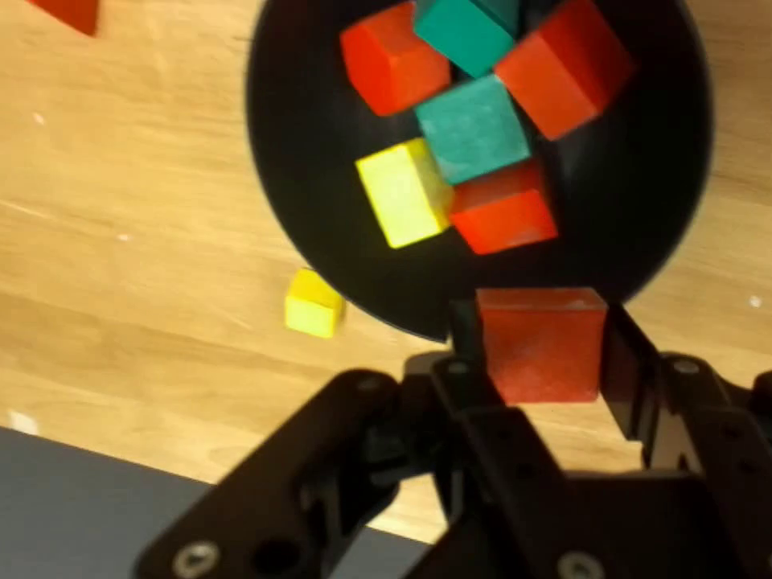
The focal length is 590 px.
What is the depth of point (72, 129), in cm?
33.1
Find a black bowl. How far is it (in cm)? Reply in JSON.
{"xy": [626, 167], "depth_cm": 24.8}
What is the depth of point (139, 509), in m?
0.613
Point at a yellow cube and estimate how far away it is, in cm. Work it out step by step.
Position in the image: (316, 304)
Edges: (286, 294), (343, 313)
Span in pixels = sqrt((343 - 286)^2 + (313 - 294)^2) = 60 px
Physical span: about 3.3 cm
Distance = focal length * physical span / span in pixels = 590 * 3.3 / 60 = 32.5 cm
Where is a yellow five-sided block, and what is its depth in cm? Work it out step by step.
Position in the image: (408, 190)
Edges: (392, 147), (427, 237)
Span in pixels = sqrt((427 - 392)^2 + (237 - 147)^2) = 97 px
Physical span: about 4.1 cm
Distance = focal length * physical span / span in pixels = 590 * 4.1 / 97 = 24.9 cm
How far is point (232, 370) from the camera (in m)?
0.400
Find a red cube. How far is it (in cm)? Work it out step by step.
Position in the image: (566, 69)
Edges: (521, 106), (613, 32)
Span in pixels = sqrt((613 - 521)^2 + (106 - 32)^2) = 118 px
Physical span: about 4.3 cm
Distance = focal length * physical span / span in pixels = 590 * 4.3 / 118 = 21.5 cm
